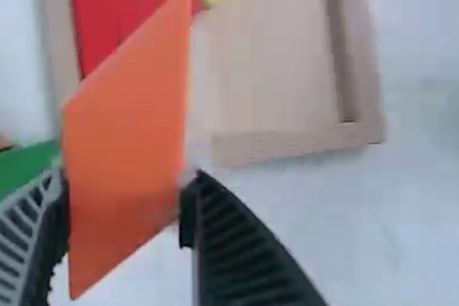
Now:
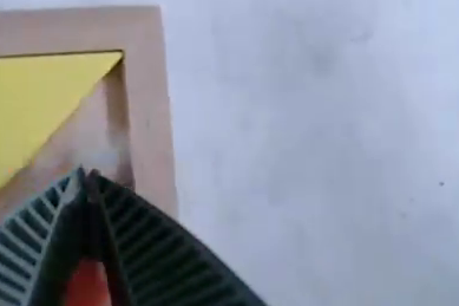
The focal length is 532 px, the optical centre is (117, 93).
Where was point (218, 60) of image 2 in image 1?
out of view
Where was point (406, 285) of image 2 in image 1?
out of view
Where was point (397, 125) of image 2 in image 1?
out of view
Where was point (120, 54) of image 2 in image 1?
out of view
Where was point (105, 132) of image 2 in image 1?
out of view
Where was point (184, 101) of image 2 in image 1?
out of view
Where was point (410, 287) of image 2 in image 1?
out of view
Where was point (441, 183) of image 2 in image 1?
out of view
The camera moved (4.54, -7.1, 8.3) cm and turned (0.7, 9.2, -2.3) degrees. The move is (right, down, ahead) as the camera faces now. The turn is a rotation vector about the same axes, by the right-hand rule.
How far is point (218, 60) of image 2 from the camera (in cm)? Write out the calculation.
Same point in image 1: out of view, so can't triangulate
Estimated depth ≈ 13.3 cm
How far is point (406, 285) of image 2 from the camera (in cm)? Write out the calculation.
Same point in image 1: out of view, so can't triangulate
Estimated depth ≈ 13.5 cm
